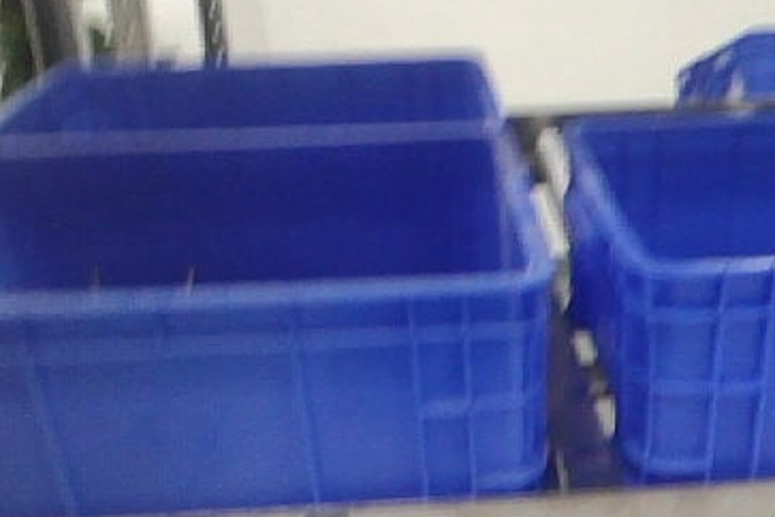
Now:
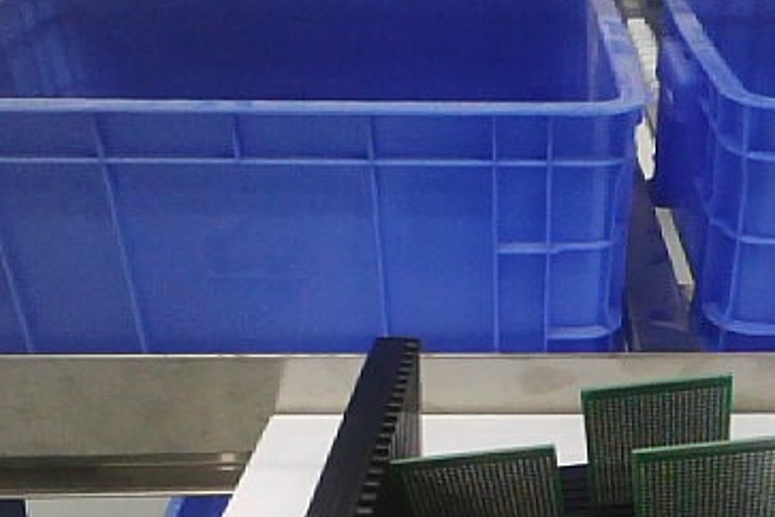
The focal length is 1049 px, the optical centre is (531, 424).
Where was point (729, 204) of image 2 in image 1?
[639, 352]
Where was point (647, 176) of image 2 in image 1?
[564, 306]
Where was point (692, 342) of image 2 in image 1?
[617, 476]
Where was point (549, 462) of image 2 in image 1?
out of view
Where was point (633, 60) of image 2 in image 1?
[537, 219]
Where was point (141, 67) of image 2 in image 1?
[64, 223]
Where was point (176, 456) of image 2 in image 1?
out of view
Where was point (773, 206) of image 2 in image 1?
[681, 357]
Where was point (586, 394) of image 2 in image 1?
out of view
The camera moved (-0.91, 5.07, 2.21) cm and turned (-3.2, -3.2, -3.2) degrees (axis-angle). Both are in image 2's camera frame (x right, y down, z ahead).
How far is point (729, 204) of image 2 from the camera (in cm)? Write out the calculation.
Match in image 1: (639, 352)
Lens distortion: small
With the camera's turn undone = (639, 352) rotated by (3.2, 3.2, 3.2) degrees = (705, 300)
Parallax in y = 300 − 204 = 96 px
Pixels from centre = 300 − 424 = -124 px
Depth = (focal length × move down − pixels from centre × move ahead) ÷ parallax = (1049 × 5.07 − (-124) × 2.21) ÷ 96 = (5318.43 − (-274.04)) ÷ 96 = 5592.47 ÷ 96 = 58.3 cm
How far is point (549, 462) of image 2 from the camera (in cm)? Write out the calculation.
Match in image 1: out of view, so can't triangulate
Depth by eye ≈ 38.0 cm
